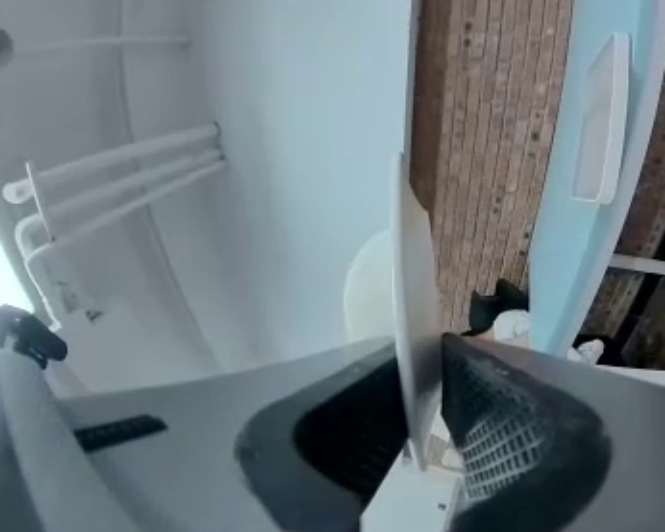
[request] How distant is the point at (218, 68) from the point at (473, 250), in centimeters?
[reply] approximately 193.8 centimeters
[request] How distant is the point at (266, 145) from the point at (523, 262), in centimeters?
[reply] approximately 164.4 centimeters
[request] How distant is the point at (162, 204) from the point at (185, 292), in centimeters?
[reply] approximately 74.9 centimeters
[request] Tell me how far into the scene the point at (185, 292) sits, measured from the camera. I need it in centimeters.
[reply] approximately 247.6 centimeters
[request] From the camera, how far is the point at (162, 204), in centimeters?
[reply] approximately 206.6 centimeters
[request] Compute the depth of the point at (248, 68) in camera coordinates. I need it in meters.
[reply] approximately 1.489 meters
